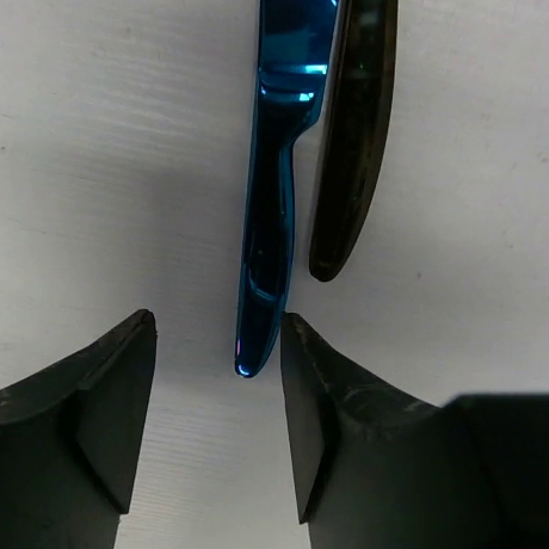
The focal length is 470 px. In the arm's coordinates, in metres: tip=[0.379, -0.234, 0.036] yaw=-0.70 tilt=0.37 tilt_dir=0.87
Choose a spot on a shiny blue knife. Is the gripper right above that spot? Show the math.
Shiny blue knife: at (298, 7)
Spot straight below the gripper: (219, 285)
Gap right in the picture ≈ 0.022 m
Gap up in the picture ≈ 0.088 m
Picture right, in the arm's axes = (cos(yaw), sin(yaw)) = (cos(-0.70), sin(-0.70)) = (0.765, -0.644)
Picture up, in the arm's axes = (-sin(yaw), cos(yaw)) = (0.644, 0.765)
Move = gap right × picture right + gap up × picture up = 0.022 × (0.765, -0.644) + 0.088 × (0.644, 0.765) = (0.074, 0.053) m
Goal = tip + move = (0.379, -0.234) + (0.074, 0.053) = (0.453, -0.181) m
Distance to move = √(0.074² + 0.053²) = 0.091 m
Lined up (within 0.02 m)? 0.091 ≥ 0.02, so no
